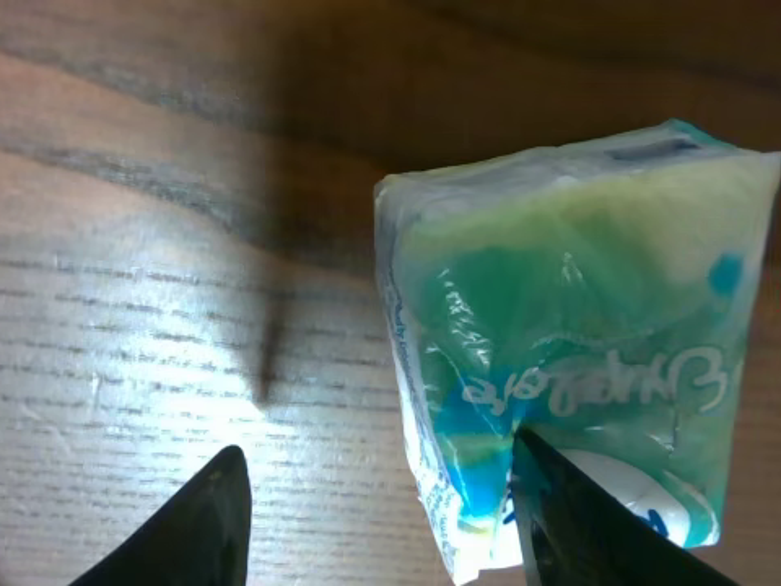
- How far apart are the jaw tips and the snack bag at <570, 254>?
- 5.3 centimetres
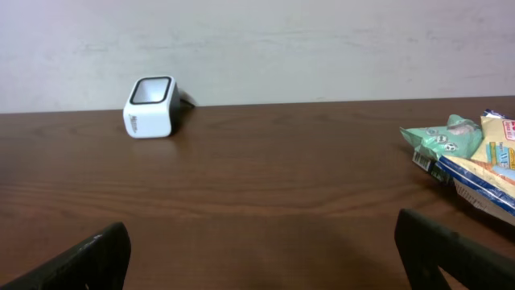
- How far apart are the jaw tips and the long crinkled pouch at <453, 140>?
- 36.6 centimetres
